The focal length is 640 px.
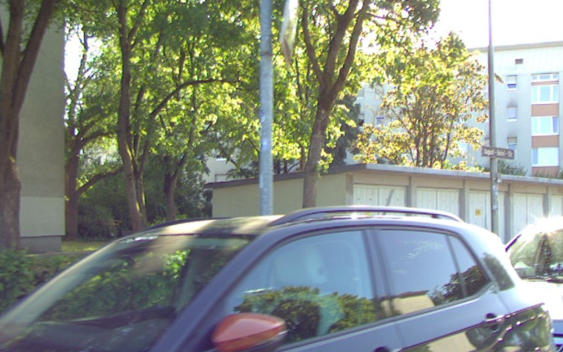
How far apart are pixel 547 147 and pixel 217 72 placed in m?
54.1

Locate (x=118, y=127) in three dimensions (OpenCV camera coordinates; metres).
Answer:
(-4.42, -1.24, 17.08)

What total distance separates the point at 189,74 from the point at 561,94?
48.3 m

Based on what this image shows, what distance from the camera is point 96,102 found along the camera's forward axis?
23069mm

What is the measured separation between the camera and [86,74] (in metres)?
29.8

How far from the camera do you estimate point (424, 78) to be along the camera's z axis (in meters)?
14.0

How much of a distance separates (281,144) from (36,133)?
990 centimetres

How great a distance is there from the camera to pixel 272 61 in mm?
5641

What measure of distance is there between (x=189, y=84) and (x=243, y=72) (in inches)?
108

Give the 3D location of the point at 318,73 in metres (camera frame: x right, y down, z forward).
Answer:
(0.65, -1.80, 11.91)

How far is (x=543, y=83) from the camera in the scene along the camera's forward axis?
59.2 meters

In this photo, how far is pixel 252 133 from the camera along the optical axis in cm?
2457

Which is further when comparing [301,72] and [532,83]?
[532,83]

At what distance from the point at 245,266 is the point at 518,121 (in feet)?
193

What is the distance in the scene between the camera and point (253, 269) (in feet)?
11.0

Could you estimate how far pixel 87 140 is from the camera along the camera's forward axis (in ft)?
137

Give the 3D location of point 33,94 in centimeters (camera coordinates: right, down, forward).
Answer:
(-906, -284, 2296)

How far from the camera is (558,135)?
57298mm

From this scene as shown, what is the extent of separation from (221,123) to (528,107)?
37.6 metres

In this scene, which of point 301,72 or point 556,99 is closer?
point 301,72
